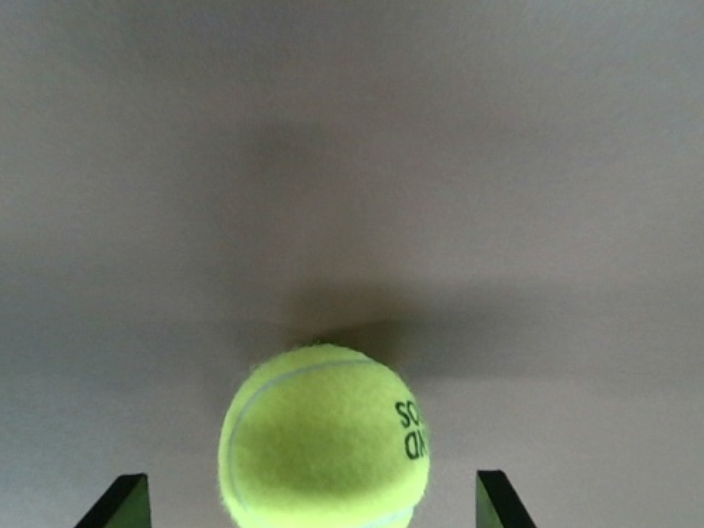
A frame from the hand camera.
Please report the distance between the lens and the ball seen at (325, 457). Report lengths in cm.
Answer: 14.9 cm
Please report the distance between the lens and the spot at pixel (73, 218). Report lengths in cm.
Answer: 17.6 cm
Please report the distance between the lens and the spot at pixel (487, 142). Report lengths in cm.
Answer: 16.1 cm
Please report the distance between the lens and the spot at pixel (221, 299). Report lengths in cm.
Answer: 18.9 cm
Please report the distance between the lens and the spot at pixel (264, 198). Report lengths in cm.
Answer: 17.1 cm
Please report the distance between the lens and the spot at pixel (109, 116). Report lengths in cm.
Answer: 16.1 cm
